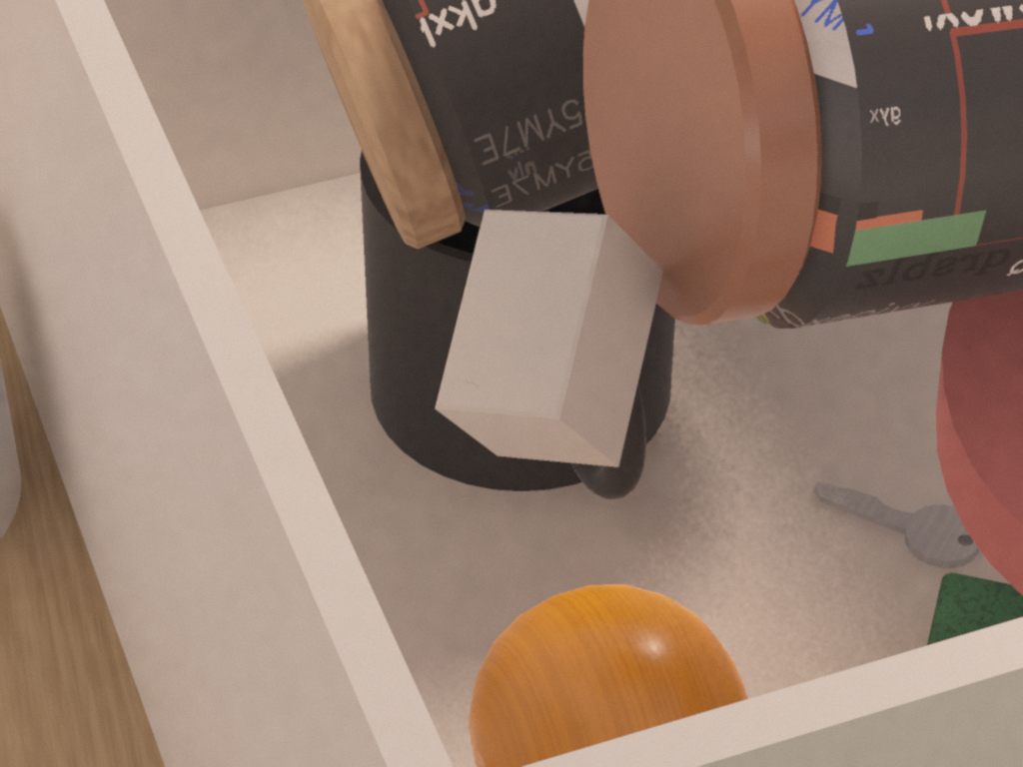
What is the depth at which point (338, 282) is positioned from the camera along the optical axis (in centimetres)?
76.2

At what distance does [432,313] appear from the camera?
66.8 cm

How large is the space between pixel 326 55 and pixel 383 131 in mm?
52

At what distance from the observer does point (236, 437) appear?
417 mm

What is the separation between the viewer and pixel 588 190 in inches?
25.09

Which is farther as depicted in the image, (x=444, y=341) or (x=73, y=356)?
(x=444, y=341)

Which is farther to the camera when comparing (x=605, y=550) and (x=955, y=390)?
(x=605, y=550)

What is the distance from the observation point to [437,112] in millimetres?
605

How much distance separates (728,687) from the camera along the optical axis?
585 mm

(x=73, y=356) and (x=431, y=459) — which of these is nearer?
(x=73, y=356)

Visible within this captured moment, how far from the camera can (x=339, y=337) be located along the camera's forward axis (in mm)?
745

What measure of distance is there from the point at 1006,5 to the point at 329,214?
13.18 inches

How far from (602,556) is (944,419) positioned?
148 mm

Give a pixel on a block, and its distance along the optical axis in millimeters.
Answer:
(550, 337), 486 millimeters

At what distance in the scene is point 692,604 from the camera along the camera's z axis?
674mm

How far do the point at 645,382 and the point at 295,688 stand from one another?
0.287 meters

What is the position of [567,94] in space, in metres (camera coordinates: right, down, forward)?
(0.013, -0.065, 0.606)

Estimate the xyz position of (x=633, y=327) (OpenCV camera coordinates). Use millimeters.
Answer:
(23, -11, 503)
